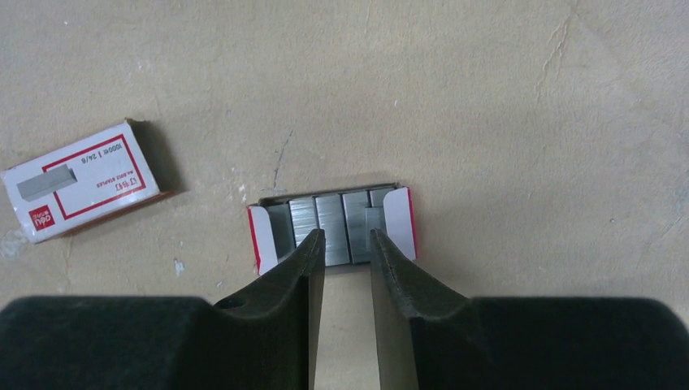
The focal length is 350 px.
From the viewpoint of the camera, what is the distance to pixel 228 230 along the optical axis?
180 millimetres

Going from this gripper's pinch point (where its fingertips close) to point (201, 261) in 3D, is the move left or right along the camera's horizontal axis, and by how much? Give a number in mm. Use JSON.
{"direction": "left", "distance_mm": 76}

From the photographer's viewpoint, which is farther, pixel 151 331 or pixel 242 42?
pixel 242 42

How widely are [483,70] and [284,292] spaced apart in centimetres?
14.8

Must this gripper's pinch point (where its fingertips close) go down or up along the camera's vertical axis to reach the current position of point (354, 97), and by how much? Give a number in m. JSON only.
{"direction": "up", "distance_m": 0.066}

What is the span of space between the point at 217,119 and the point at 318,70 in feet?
0.184

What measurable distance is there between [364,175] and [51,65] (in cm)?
16.6

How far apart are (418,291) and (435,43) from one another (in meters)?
0.135

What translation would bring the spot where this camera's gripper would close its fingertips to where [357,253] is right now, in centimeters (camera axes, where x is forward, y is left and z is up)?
(2.3, -0.5, -1.1)

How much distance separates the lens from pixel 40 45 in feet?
0.569

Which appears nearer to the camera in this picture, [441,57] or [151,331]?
[151,331]

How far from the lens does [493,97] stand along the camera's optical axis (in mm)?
174

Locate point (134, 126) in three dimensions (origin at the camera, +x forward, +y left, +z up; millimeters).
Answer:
(164, 101, 35)

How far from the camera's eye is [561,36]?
0.171 meters

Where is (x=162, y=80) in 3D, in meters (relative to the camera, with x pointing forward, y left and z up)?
(0.174, 0.094, 0.060)

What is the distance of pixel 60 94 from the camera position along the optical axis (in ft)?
0.575

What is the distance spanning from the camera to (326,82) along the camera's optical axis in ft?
0.570

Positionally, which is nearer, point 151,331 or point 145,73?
point 151,331

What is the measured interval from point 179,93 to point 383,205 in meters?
0.116

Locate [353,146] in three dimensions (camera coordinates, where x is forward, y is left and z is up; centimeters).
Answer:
(17.6, -0.1, 2.7)

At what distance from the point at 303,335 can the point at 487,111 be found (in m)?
0.140

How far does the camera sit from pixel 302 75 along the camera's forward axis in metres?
0.173

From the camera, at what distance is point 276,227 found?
0.541ft

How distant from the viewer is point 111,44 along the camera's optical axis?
17.3 cm

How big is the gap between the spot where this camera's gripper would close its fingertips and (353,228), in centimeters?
2.1
